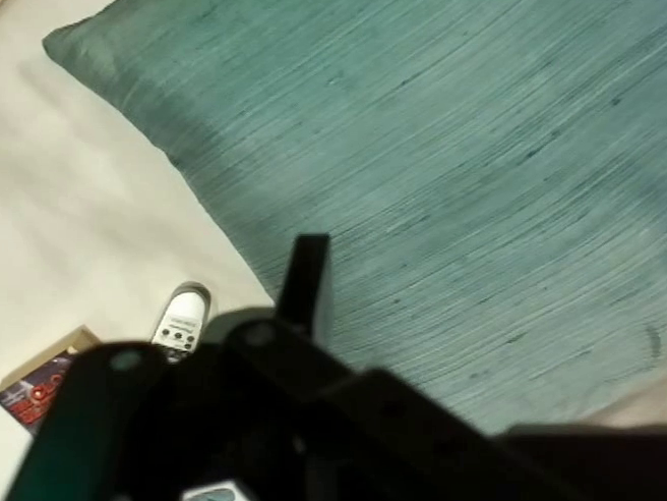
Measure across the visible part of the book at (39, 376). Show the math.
Physical size ≈ 10.0 cm
Opposite edges: (12, 415), (71, 333)
Size in the image = √((71 - 12)² + (415 - 333)²) = 101 px
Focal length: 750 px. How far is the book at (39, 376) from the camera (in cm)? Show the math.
Depth = focal length · physical size / size in the image = 750 · 10.0 / 101 = 74.3 cm
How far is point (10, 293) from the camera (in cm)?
71.5
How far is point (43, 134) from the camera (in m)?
0.66
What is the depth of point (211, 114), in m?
0.39
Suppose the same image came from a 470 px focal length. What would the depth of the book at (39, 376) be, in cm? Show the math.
Depth = focal length · physical size / size in the image = 470 · 10.0 / 101 = 46.5 cm
